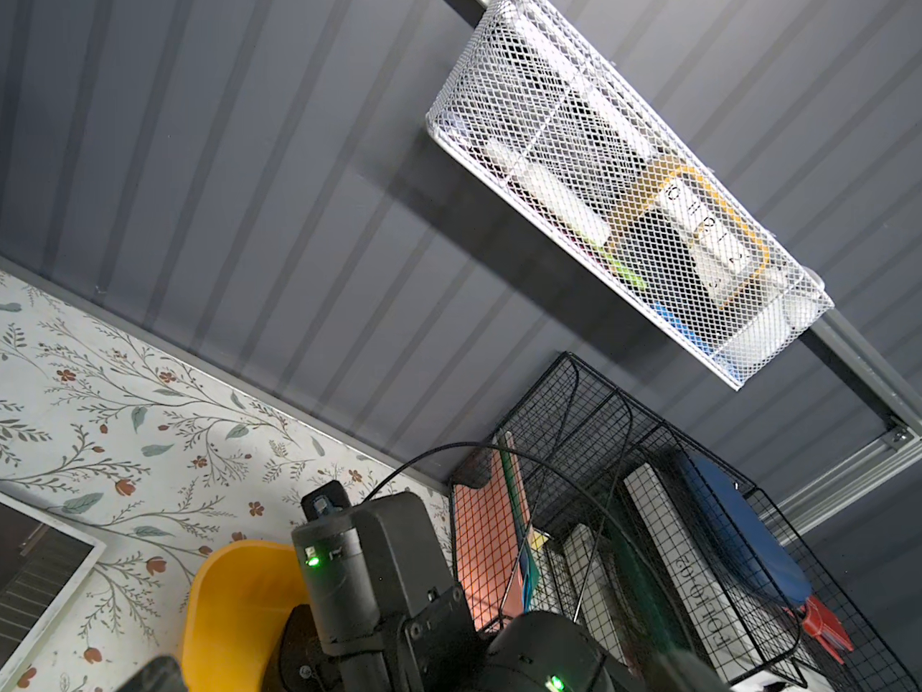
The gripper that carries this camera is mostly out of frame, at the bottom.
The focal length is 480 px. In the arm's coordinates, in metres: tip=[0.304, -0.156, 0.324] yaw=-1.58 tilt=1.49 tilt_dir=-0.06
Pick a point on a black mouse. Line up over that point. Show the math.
Black mouse: at (296, 675)
Where the gripper would land: below the image
Gap right in the image ≈ 0.069 m
Gap up in the image ≈ 0.150 m
Image right, in the arm's axes = (cos(yaw), sin(yaw)) = (cos(-1.58), sin(-1.58)) = (-0.009, -1.000)
Image up, in the arm's axes = (-sin(yaw), cos(yaw)) = (1.000, -0.009)
Move = gap right × image right + gap up × image up = 0.069 × (-0.009, -1.000) + 0.150 × (1.000, -0.009) = (0.149, -0.070) m
Goal = tip + move = (0.304, -0.156) + (0.149, -0.070) = (0.453, -0.226) m
Length of the move = √(0.149² + (-0.070)²) = 0.165 m
Lined up before the move (within 0.02 m)? 0.165 ≥ 0.02, so no
